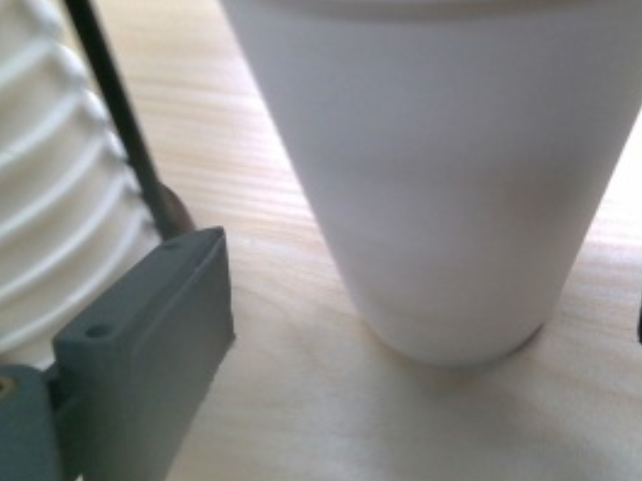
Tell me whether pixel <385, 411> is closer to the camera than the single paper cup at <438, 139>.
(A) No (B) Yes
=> A
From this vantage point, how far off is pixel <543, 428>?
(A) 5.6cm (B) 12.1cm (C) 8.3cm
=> B
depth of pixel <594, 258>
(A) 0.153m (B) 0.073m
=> A
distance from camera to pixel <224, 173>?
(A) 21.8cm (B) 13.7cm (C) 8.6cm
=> A
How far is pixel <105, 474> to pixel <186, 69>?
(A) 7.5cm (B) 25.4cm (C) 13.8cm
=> B
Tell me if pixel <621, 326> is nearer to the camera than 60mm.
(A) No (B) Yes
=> A
